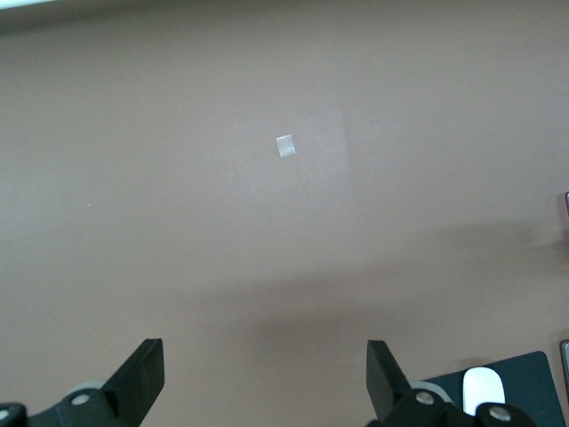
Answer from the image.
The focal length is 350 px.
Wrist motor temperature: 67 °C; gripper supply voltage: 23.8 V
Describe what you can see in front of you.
I see a mostly bare, greyish-tan surface with a small pale patch near the upper middle. At the lower right, a white computer mouse rests on a dark pad, and dark-edged objects are partly visible at the right edge. My two black gripper fingers show along the bottom.
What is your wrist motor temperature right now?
67 °C
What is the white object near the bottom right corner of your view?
It is a computer mouse.
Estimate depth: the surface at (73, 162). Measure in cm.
approximately 54.6cm
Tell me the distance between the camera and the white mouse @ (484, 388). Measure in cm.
approximately 51.3cm
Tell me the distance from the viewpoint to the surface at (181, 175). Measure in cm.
approximately 54.0cm
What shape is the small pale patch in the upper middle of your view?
It is roughly square.
